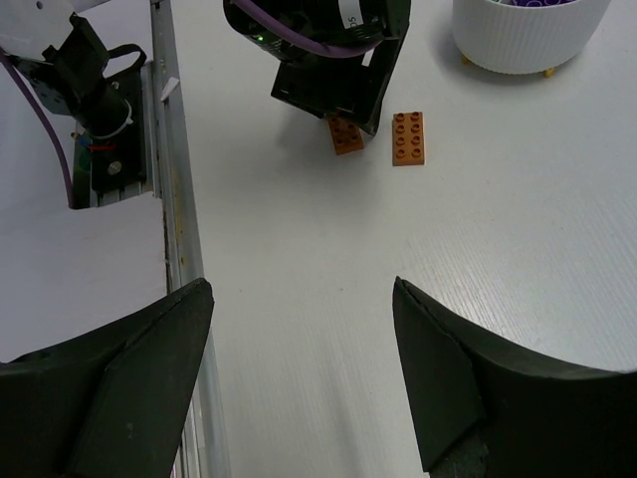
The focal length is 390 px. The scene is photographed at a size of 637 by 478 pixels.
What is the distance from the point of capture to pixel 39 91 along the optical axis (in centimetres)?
41.8

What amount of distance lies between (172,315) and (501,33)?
1.348 feet

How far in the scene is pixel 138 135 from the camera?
0.504 meters

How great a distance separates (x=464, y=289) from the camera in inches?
13.79

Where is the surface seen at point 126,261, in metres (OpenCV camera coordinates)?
(-0.216, 0.019, 0.436)

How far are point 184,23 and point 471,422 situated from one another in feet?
2.262

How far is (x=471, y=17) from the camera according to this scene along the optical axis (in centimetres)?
38.5

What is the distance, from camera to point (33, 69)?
39.5 centimetres

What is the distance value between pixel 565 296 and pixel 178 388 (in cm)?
33.2

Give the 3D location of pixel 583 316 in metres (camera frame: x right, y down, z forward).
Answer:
(0.220, 0.059, 0.321)

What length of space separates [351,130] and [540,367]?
1.308ft

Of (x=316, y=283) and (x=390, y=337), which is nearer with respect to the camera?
(x=390, y=337)

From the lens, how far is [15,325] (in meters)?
0.434

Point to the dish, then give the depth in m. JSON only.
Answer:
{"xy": [528, 40], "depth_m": 0.372}

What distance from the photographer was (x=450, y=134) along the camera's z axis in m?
0.418

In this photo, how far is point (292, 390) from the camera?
0.346m

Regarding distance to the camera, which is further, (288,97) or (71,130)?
(71,130)

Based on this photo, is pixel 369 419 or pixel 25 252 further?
pixel 25 252
